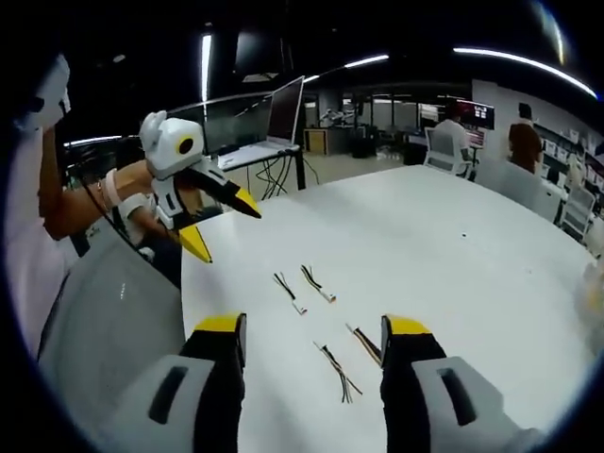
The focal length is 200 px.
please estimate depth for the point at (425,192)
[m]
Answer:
I'd say 0.610 m.
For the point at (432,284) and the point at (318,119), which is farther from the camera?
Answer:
The point at (318,119) is the farther one.
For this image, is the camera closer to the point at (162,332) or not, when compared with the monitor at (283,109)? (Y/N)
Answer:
Y.
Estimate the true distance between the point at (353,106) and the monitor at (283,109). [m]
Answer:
About 4.770 m, straight-line.
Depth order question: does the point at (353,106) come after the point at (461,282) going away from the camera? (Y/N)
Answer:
Y.
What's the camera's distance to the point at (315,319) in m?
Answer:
0.250 m, roughly.
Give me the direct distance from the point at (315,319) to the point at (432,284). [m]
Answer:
approx 0.201 m
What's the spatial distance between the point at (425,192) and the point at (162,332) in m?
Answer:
0.797 m or so.
